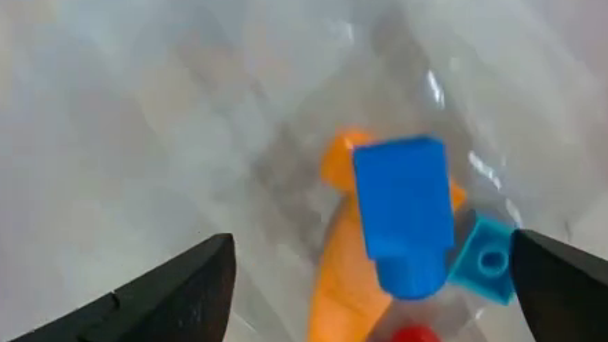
1. For this image, is the point at (368,326) less than 0.1 metres away from the camera?
A. Yes B. No
B.
2. I'm trying to figure out how much farther back the point at (59,13) is than the point at (411,218). Any idea?
A. 0.068 metres B. 0.112 metres
A.
3. Estimate depth: the point at (240,298).
A. 0.163 metres B. 0.236 metres
B.
4. Could you estimate how far the point at (370,117) is from the camera?
A. 0.142 metres B. 0.214 metres C. 0.094 metres D. 0.062 metres
B.
5. depth from camera for the point at (530,204)
A. 0.108 metres B. 0.212 metres
B.
6. Length of the straight line joining the point at (411,218) and the point at (368,326)?
A. 0.130 metres B. 0.070 metres
B.
